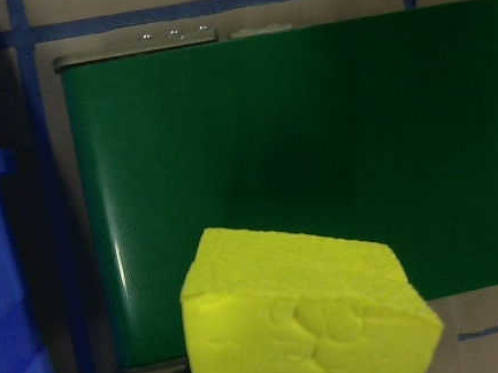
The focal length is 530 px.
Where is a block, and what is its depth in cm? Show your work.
Pixel: (305, 329)
Edge pixels: (185, 341), (438, 341)
Apparent span = 438 − 185 = 253 px
Actual span ≈ 6.3 cm
Distance from the camera = focal length × actual span ÷ apparent span = 530 × 6.3 ÷ 253 = 13.2 cm
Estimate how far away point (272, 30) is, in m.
0.332
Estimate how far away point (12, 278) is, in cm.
29.6
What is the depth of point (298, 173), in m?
0.268
